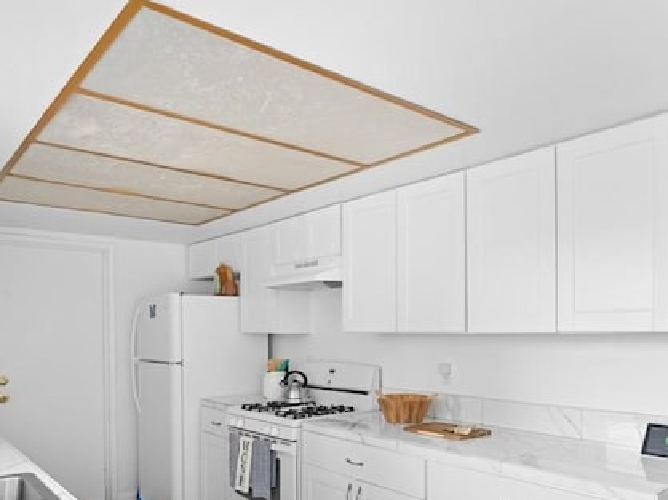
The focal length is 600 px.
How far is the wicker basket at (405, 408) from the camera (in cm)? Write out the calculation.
Opposite edges: (377, 402), (432, 402)
Actual size: about 29.4 cm
Size in pixels = 432 - 377 = 55 px
Distance = focal length * actual size / size in pixels = 600 * 29.4 / 55 = 320.7 cm
